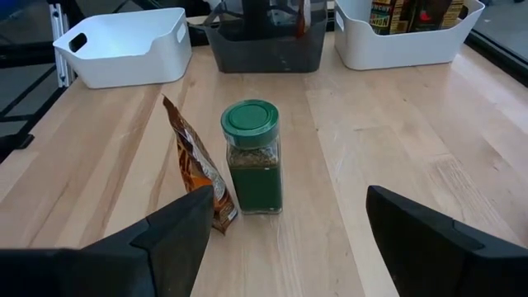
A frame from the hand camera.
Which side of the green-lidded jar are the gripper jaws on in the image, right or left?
right

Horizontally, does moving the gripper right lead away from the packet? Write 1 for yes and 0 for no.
1

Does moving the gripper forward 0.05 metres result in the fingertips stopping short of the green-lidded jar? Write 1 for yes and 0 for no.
1

